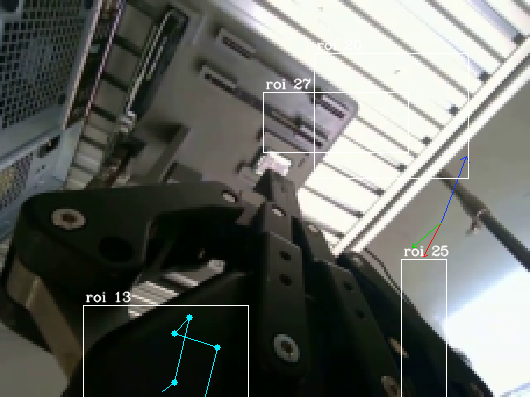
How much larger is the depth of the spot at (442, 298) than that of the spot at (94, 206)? 1386 mm
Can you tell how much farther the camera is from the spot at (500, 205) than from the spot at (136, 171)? 682 mm
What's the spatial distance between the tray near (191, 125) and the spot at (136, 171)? 91 mm
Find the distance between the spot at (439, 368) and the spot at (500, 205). 1227 mm
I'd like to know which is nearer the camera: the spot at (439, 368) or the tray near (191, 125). The spot at (439, 368)
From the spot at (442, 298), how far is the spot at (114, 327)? 1683 mm
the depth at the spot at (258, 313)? 68 mm
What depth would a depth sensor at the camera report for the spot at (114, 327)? 66 mm
